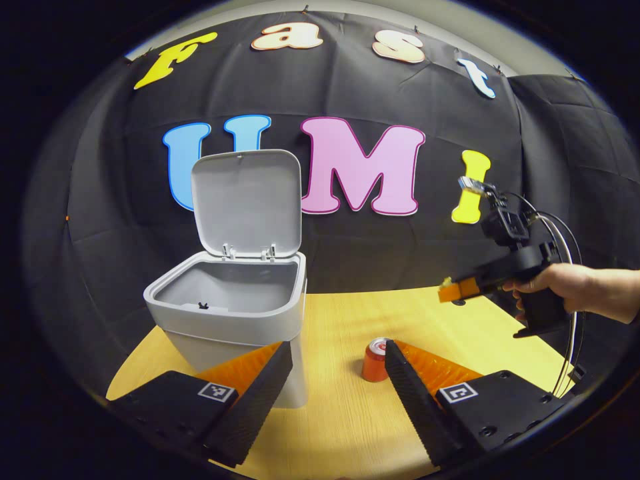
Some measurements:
the orange pop can at pixel (374,362) z-depth: 0.322 meters
the grey desktop bin at pixel (227,313) z-depth: 0.179 meters
the surface at (248,379) z-depth: 0.084 meters
the surface at (417,269) z-depth: 0.695 meters
the surface at (415,263) z-depth: 0.686 meters
